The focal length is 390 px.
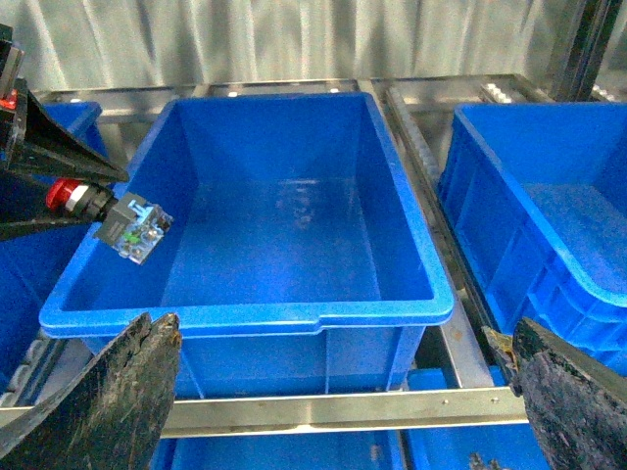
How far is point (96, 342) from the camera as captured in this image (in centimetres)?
34.3

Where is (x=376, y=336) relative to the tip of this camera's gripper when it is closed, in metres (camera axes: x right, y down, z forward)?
(0.053, 0.072, 0.279)

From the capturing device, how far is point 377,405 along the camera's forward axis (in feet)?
1.313

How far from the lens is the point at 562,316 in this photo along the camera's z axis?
1.250ft

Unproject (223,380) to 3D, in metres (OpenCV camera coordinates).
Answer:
(-0.096, 0.150, 0.415)

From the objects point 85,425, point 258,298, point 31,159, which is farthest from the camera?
point 258,298

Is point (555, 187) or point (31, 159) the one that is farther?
point (555, 187)

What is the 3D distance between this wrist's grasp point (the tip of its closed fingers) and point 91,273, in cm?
32.8

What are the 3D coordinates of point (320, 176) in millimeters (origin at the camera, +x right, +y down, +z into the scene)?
(14, -128, 795)

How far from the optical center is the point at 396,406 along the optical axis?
1.313ft

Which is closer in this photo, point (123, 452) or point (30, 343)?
point (123, 452)

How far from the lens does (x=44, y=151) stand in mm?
230

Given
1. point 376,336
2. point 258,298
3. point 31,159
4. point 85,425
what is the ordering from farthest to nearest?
point 258,298 → point 376,336 → point 31,159 → point 85,425

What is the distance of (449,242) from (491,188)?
0.121 m

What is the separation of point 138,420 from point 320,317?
0.246 m

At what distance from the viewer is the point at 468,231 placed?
0.592 metres

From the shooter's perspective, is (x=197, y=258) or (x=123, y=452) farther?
(x=197, y=258)

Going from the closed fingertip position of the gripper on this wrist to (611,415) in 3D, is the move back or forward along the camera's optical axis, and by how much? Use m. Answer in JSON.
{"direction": "back", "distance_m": 0.031}

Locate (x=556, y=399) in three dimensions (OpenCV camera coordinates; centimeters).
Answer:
(5.1, 3.4, 8.2)

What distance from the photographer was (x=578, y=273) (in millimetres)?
358

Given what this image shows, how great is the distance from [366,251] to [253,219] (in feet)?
0.707

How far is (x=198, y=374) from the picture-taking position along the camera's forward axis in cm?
40.3

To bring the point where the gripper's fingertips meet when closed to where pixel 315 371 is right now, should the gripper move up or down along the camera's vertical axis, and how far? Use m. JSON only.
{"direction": "down", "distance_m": 0.118}

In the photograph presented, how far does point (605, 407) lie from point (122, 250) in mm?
302

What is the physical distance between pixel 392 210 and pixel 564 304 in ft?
0.712

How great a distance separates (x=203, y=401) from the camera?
39.6 centimetres
